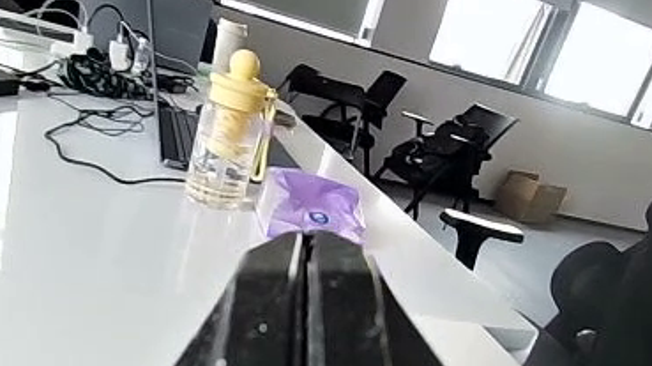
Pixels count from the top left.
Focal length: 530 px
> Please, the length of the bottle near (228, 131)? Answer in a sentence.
In the real world, the longest dimension of the bottle near (228, 131) is about 18.1 centimetres.
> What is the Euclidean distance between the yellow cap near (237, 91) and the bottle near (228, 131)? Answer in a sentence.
The vector from the yellow cap near (237, 91) to the bottle near (228, 131) has a length of 4.8 centimetres.
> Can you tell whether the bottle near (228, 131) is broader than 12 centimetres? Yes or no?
No.
